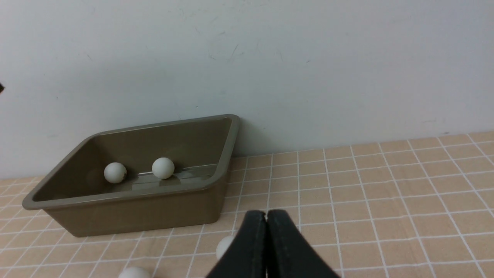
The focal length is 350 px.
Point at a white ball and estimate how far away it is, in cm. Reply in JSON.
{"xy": [163, 167], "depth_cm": 64.4}
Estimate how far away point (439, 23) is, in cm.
52.3
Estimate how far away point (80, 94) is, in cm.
66.2
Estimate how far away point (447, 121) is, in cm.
60.1
